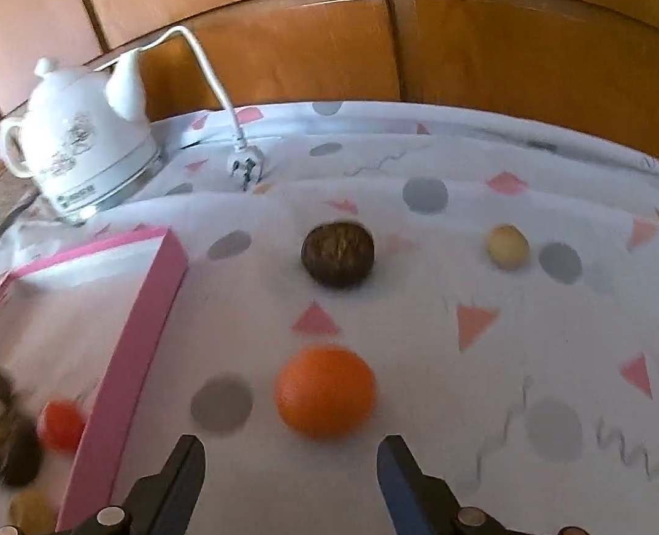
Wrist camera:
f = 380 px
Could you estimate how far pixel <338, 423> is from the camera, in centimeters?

13.0 cm

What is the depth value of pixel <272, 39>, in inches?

14.0 in

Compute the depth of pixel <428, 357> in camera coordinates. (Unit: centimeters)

17.1 cm

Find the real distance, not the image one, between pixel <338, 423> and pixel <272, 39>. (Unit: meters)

0.386 m

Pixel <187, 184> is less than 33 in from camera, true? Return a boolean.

true

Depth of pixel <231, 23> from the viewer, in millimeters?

349 mm

